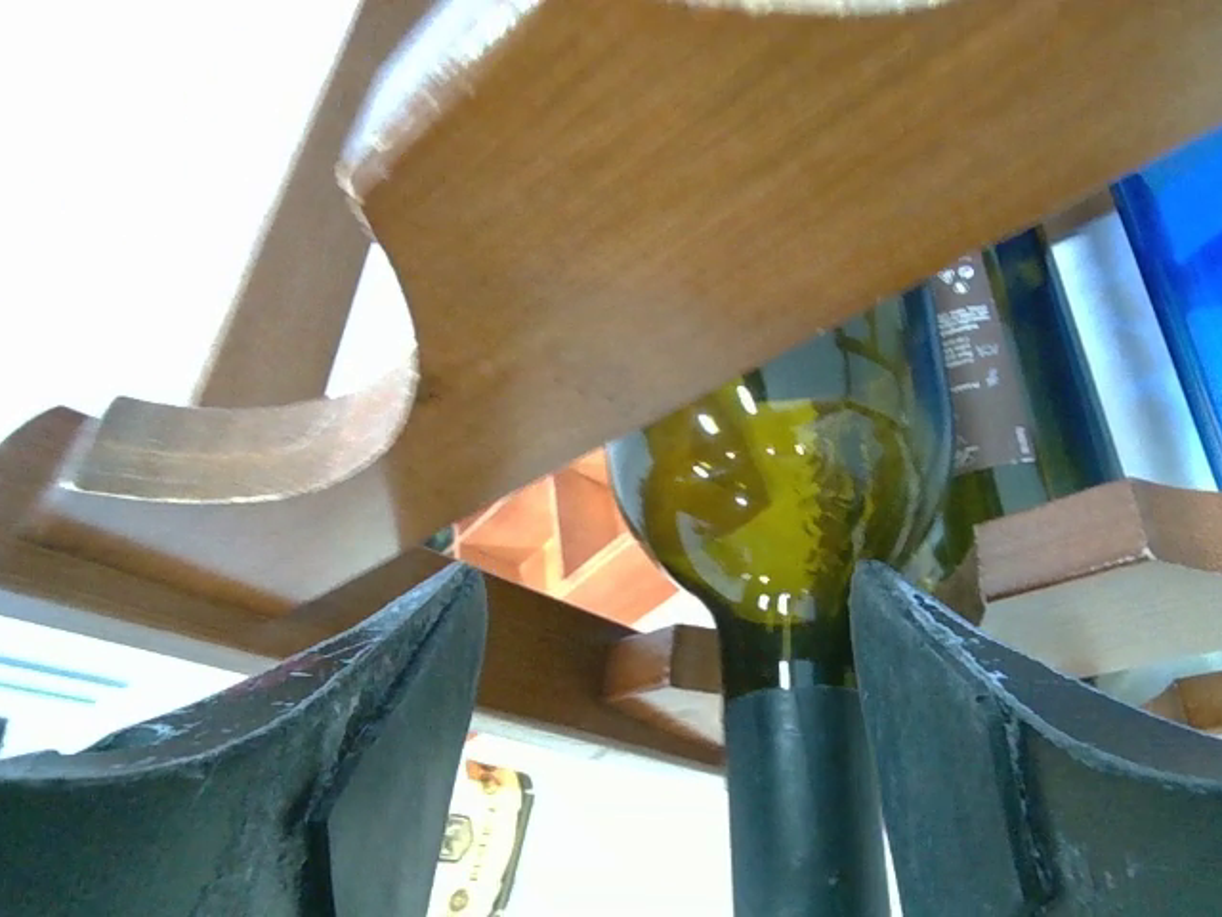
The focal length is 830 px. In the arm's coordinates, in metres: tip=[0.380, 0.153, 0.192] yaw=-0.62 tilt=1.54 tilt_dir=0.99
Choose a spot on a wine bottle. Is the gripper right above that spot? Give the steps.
Wine bottle: pixel (778, 486)
Going straight down, the gripper lands at: (669, 577)
Gap right in the picture ~ 0.028 m
Gap up in the picture ~ 0.004 m
Picture right, in the arm's axes = (cos(yaw), sin(yaw)) = (cos(-0.62), sin(-0.62)) = (0.814, -0.581)
Picture up, in the arm's axes = (-sin(yaw), cos(yaw)) = (0.581, 0.814)
Move = gap right * picture right + gap up * picture up = 0.028 * (0.814, -0.581) + 0.004 * (0.581, 0.814) = (0.025, -0.013) m
New position = tip + move = (0.380, 0.153) + (0.025, -0.013) = (0.405, 0.140) m
Distance to move = sqrt(0.025**2 + (-0.013)**2) = 0.028 m
Lined up (within 0.02 m)? 0.028 >= 0.02, so no
